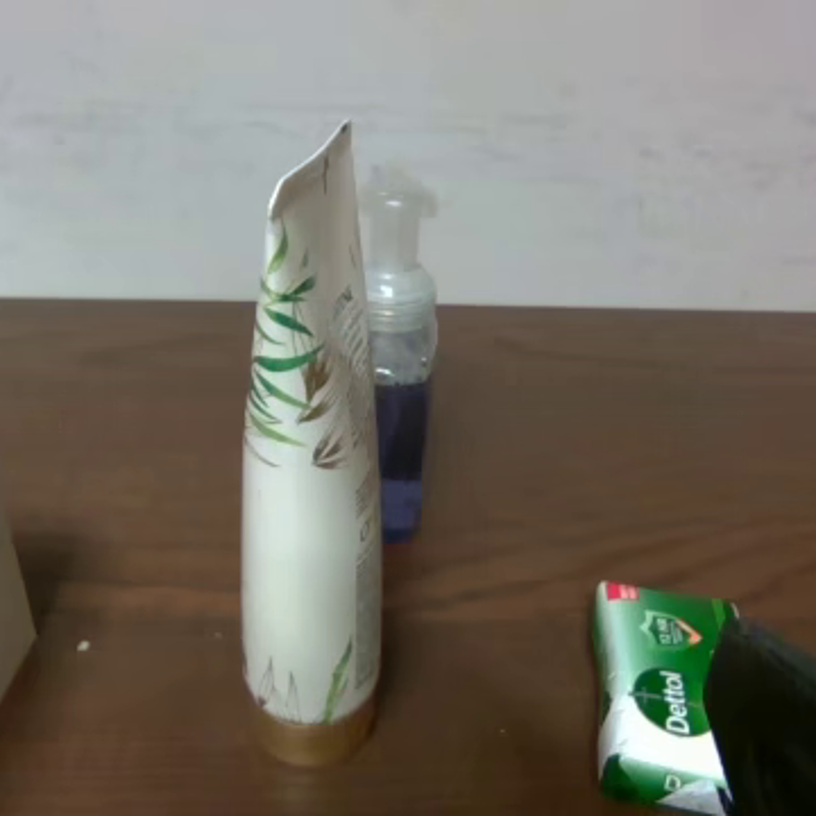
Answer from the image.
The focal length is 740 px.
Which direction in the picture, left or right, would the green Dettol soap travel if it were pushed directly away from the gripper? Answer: Right.
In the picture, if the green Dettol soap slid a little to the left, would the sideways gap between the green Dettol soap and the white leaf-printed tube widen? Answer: No.
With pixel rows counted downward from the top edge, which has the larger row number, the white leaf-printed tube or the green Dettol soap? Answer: The green Dettol soap.
